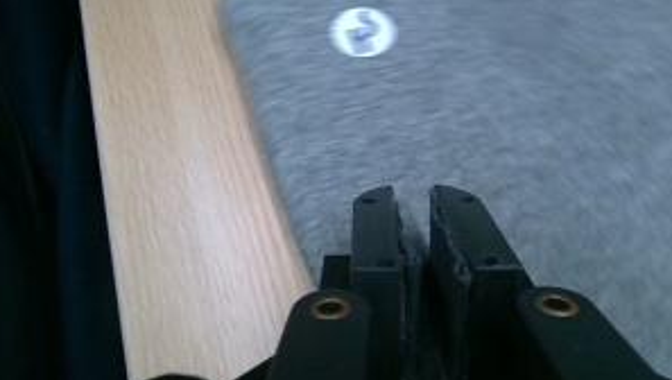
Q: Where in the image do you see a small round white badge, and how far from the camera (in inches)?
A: <363, 32>, 7.9 in
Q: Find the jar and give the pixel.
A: not in the image
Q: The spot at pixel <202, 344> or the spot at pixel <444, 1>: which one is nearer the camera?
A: spot at pixel <202, 344>
